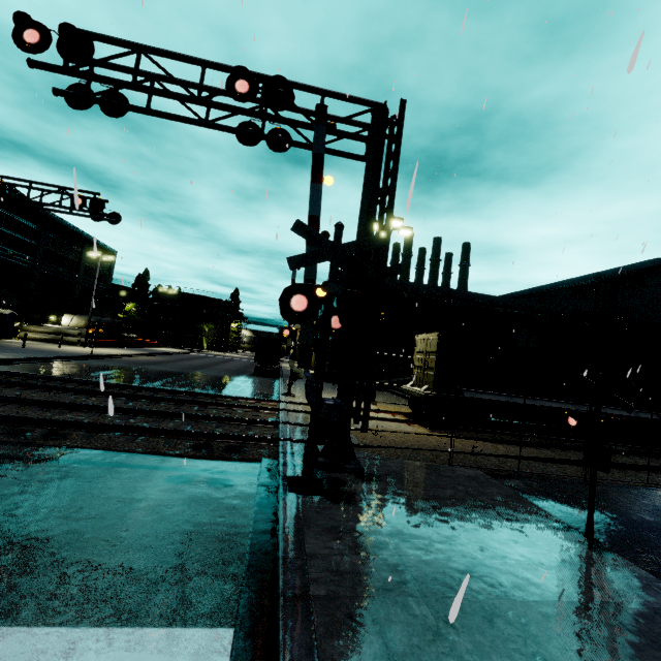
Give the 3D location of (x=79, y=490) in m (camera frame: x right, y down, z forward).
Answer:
(-4.26, 2.70, 5.60)

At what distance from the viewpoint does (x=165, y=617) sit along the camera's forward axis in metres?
3.31

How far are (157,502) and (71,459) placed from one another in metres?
2.78

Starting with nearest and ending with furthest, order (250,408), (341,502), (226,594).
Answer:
(226,594)
(341,502)
(250,408)

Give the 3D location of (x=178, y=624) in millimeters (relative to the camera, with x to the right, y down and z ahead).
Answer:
(-1497, 2888, 3248)

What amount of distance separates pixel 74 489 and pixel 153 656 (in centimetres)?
391

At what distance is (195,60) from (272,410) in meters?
11.1

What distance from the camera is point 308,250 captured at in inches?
255

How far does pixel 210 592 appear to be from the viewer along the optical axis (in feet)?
12.2

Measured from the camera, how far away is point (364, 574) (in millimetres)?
3941

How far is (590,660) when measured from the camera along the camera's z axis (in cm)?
312

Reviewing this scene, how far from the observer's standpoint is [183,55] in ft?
24.3

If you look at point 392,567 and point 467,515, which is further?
point 467,515

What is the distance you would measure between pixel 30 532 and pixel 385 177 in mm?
9783

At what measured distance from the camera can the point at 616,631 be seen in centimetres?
354

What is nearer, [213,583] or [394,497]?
[213,583]

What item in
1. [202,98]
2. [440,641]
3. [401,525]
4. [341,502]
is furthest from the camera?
[202,98]

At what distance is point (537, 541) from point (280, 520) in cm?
413

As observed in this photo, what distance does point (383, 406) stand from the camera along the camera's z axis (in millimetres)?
20078

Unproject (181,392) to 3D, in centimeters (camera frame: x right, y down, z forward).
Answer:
(-672, 281, 1488)

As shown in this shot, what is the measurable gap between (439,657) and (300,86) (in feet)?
33.0

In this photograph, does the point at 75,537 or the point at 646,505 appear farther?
the point at 646,505

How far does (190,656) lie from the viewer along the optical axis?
2.94 metres
